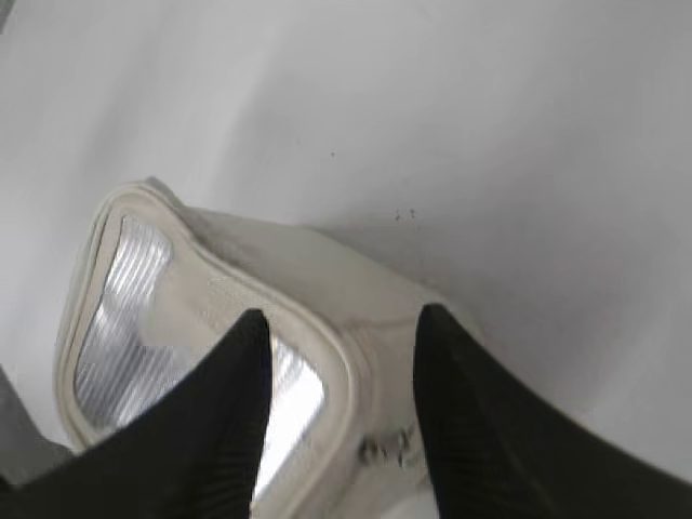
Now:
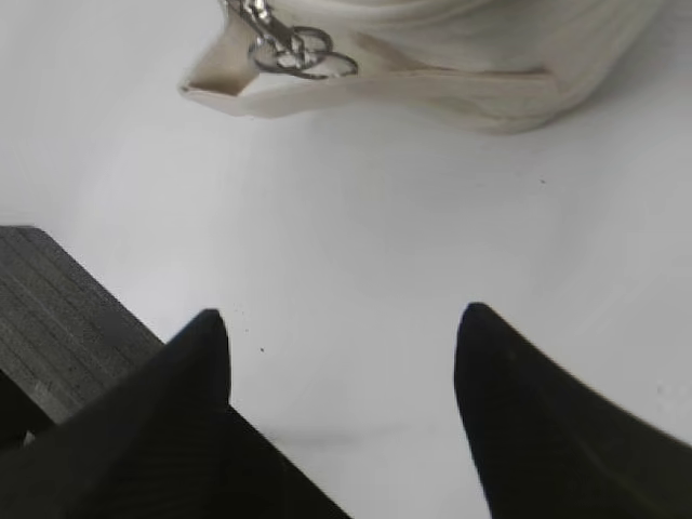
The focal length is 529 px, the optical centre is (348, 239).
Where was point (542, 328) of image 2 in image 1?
out of view
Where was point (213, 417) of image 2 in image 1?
on the gripper
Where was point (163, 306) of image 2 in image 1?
out of view
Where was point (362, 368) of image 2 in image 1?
out of view
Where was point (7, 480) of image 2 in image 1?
on the gripper
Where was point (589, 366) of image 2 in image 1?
out of view
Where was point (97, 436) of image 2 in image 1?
on the gripper
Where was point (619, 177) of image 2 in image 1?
out of view
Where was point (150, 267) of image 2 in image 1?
out of view
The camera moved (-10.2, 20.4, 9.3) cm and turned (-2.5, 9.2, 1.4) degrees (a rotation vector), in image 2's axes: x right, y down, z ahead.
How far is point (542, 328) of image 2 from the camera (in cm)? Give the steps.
Same point in image 1: out of view, so can't triangulate
Depth by eye ≈ 19.0 cm
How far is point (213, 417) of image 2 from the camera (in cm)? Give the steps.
Same point in image 1: it moves with the camera, so can't triangulate
Depth by eye ≈ 10.8 cm
